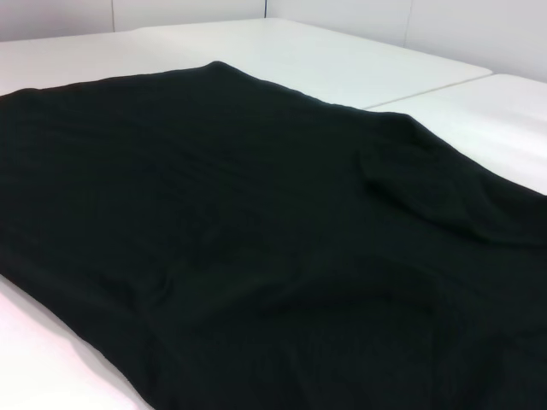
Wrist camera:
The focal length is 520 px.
[request] Depth of the shirt at pixel 257,240 from the viewer?
[reply] approx. 401 mm
[request] Depth of pixel 333,97 from the viewer?
[reply] approx. 751 mm
[request] Depth of pixel 61,338 from the viewer?
[reply] approx. 299 mm
[request] Depth of pixel 238,72 from the viewer?
[reply] approx. 802 mm
[request] Depth of pixel 38,260 from the viewer?
[reply] approx. 361 mm
[request] Depth of pixel 302,28 from the viewer?
[reply] approx. 1190 mm
[request] Depth estimate for pixel 200,106, please.
[reply] approx. 660 mm
[request] Work out how far pixel 100,393 is from the camera's viewpoint.
[reply] approx. 267 mm
